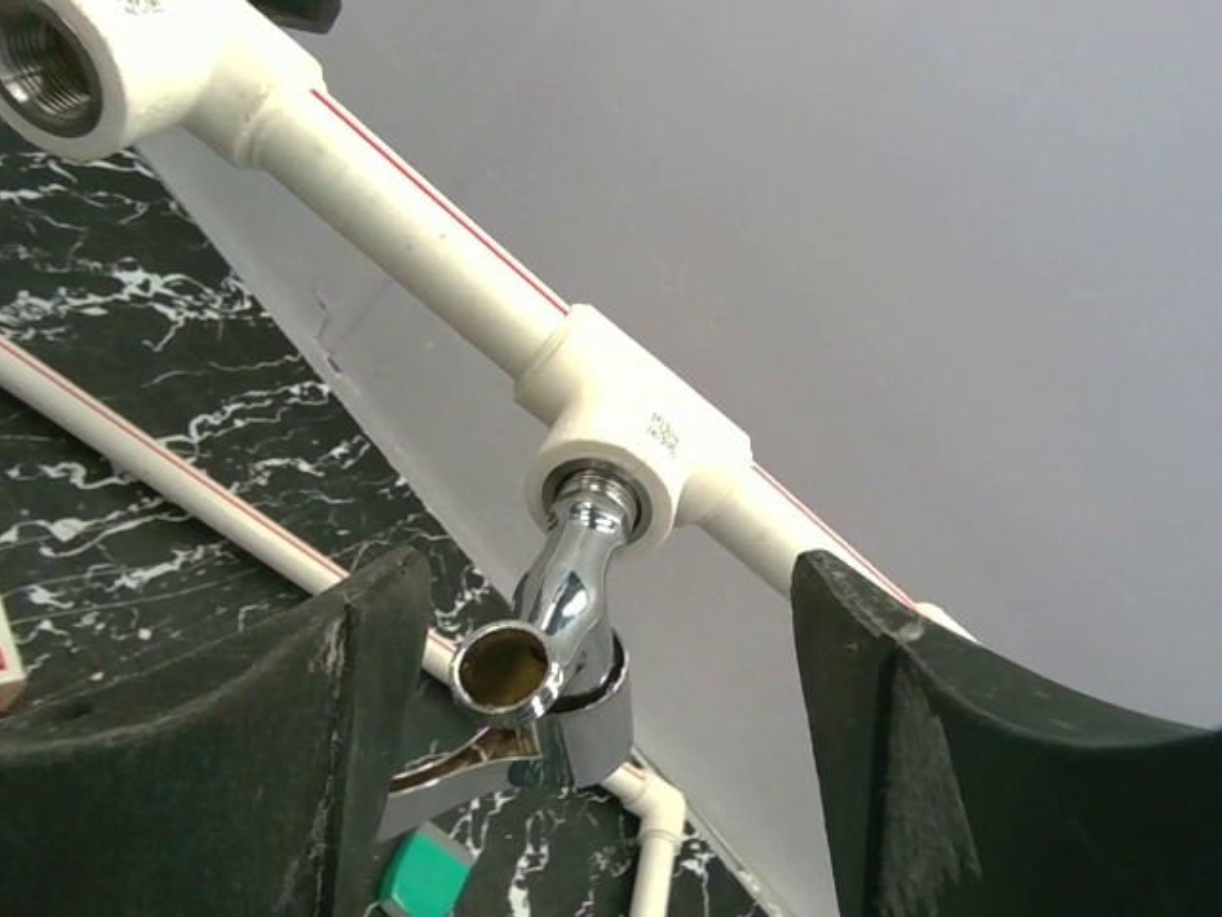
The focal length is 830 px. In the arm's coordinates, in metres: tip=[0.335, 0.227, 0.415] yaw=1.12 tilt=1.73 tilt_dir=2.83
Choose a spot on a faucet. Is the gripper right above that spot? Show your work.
Faucet: at (539, 663)
Going straight down, the gripper lands at: (539, 626)
Offset right in the picture: about -0.002 m
Offset up in the picture: about -0.013 m
Picture right, in the arm's axes = (cos(yaw), sin(yaw)) = (cos(1.12), sin(1.12)) = (0.436, 0.900)
Picture up, in the arm's axes = (-sin(yaw), cos(yaw)) = (-0.900, 0.436)
Move = offset right * picture right + offset up * picture up = -0.002 * (0.436, 0.900) + (-0.013) * (-0.900, 0.436) = (0.011, -0.007) m
Goal = tip + move = (0.335, 0.227) + (0.011, -0.007) = (0.346, 0.220) m
Distance to move = sqrt(0.011^2 + (-0.007)^2) = 0.013 m
Lined up (within 0.02 m)? 0.013 < 0.02, so yes
